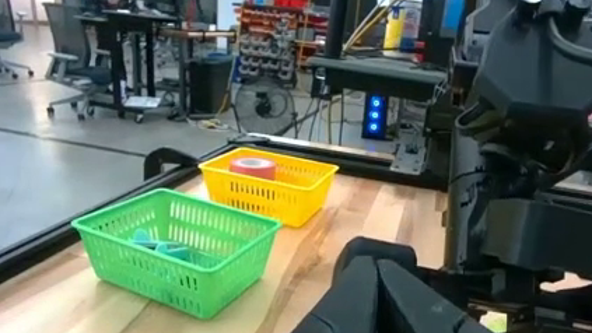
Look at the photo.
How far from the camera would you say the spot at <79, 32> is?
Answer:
4.08 m
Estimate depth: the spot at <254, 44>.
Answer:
3.96 m
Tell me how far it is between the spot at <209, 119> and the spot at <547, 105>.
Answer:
4.19 m
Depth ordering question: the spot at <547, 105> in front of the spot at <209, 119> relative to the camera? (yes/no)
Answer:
yes
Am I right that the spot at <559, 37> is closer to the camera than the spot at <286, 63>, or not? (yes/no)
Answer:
yes
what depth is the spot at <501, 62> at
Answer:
0.23 m
